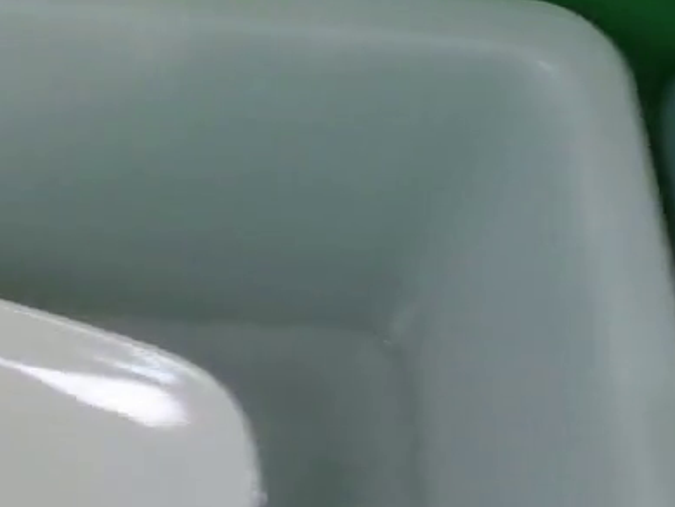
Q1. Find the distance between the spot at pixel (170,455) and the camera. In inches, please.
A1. 16.9 inches

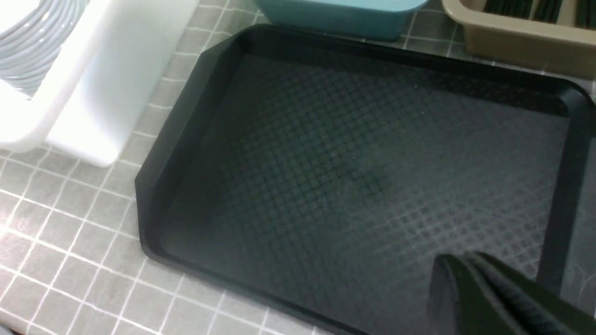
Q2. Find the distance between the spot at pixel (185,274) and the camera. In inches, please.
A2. 17.0 inches

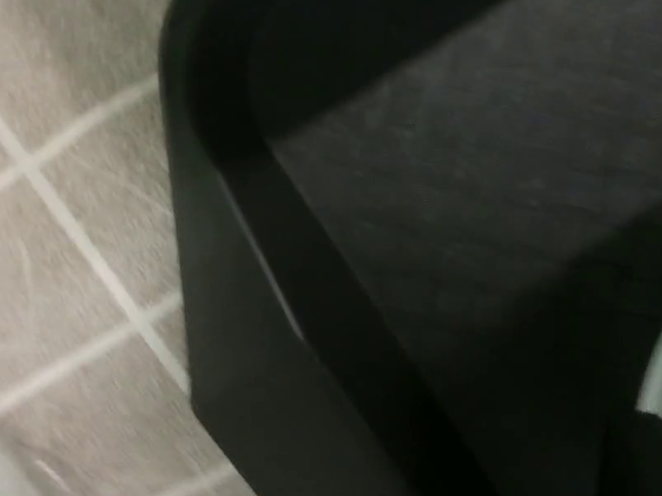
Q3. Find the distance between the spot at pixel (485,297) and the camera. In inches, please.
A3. 6.7 inches

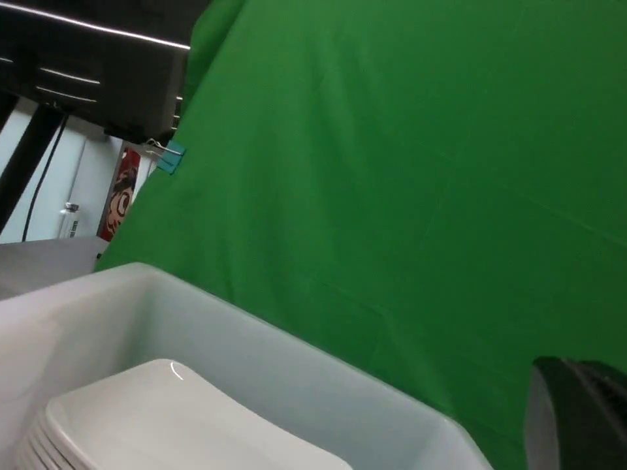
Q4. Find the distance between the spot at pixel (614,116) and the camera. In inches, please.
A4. 26.4 inches

